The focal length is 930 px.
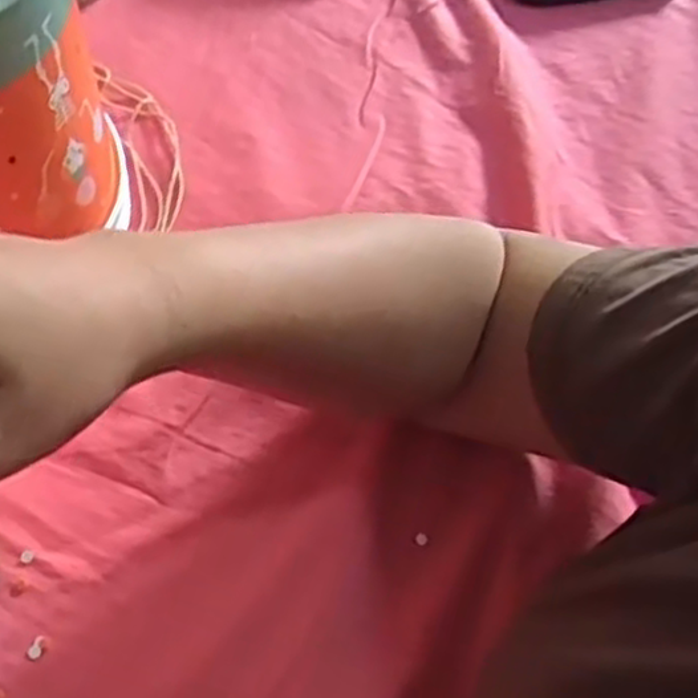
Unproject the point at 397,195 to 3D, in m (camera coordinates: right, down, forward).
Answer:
(0.025, -0.081, 0.499)

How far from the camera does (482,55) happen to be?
1.871ft

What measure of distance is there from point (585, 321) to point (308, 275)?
102 millimetres

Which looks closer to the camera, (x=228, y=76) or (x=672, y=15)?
(x=228, y=76)

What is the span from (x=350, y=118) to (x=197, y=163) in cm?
9.3

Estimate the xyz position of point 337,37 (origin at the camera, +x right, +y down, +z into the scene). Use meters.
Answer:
(-0.008, -0.187, 0.567)

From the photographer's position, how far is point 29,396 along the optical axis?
21.1 centimetres

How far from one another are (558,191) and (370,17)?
0.164 m

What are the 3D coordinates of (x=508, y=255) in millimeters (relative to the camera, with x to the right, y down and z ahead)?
(63, -38, 386)

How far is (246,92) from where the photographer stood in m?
0.533

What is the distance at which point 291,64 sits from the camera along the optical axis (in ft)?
1.803

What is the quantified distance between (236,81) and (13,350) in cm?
36.8

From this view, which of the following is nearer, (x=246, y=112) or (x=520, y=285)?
(x=520, y=285)

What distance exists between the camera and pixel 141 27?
54.9 centimetres

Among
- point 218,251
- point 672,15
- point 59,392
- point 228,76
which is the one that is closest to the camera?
point 59,392

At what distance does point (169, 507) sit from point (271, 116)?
9.35 inches

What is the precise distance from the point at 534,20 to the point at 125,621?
1.447 ft

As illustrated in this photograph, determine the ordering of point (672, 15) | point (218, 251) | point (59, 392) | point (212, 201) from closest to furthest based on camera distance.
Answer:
point (59, 392), point (218, 251), point (212, 201), point (672, 15)

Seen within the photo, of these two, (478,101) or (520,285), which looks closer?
(520,285)

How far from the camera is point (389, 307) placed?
1.111 ft

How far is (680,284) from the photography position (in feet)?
1.072

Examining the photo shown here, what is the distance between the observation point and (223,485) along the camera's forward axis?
0.411 m

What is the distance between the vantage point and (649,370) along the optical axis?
0.321m
